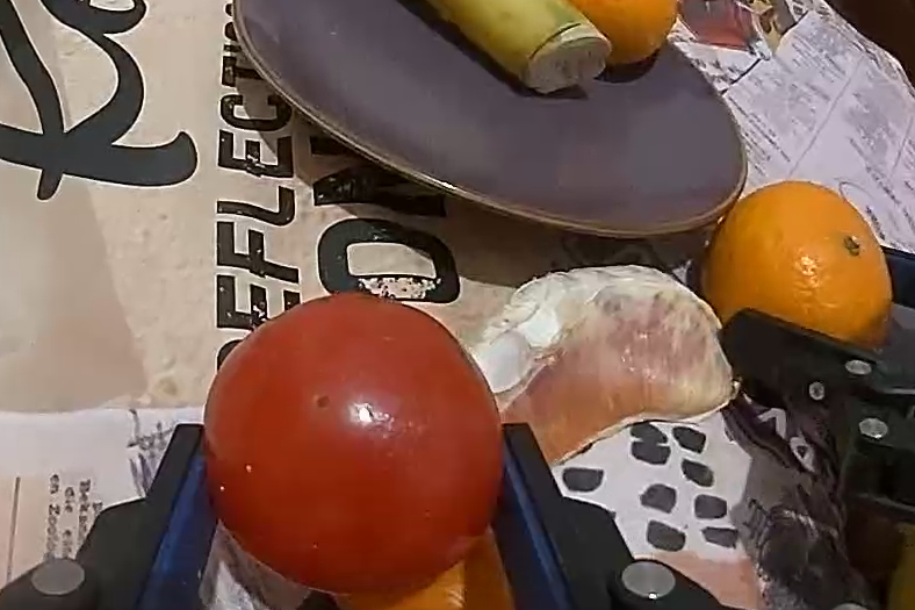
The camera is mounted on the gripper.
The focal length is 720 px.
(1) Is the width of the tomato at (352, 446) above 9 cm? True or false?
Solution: false
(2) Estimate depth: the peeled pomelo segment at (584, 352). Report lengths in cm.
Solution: 17.3 cm
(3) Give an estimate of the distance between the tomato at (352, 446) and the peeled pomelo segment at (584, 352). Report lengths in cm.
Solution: 9.6 cm
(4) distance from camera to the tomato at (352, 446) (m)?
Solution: 0.096 m
